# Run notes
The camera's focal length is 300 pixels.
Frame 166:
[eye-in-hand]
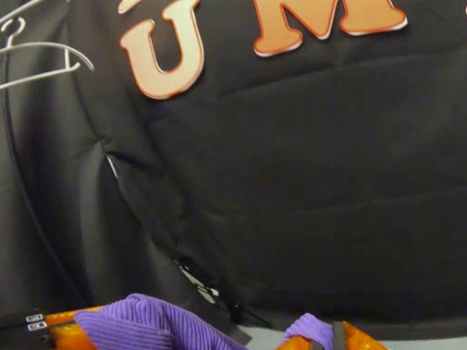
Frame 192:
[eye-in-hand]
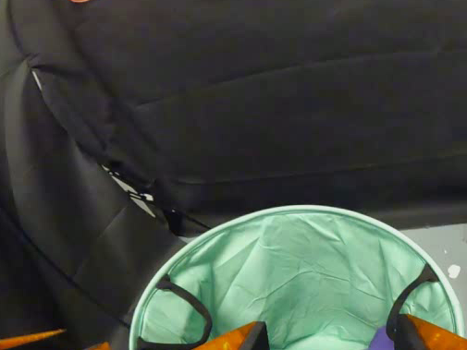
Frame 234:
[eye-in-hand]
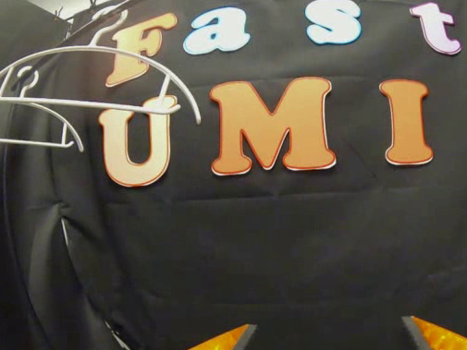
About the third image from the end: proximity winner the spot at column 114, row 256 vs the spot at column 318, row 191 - the spot at column 318, row 191
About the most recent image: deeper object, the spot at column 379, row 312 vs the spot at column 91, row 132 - the spot at column 91, row 132
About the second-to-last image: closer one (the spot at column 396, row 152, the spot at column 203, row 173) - the spot at column 396, row 152
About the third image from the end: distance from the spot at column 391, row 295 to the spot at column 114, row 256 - 944 mm
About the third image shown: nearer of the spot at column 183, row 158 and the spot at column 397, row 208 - the spot at column 397, row 208
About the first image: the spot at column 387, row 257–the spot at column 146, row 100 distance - 906 mm
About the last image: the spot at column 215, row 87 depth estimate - 915 mm
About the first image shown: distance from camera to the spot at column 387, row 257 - 723 mm
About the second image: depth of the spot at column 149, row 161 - 993 mm
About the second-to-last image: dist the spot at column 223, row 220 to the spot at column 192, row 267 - 699 mm
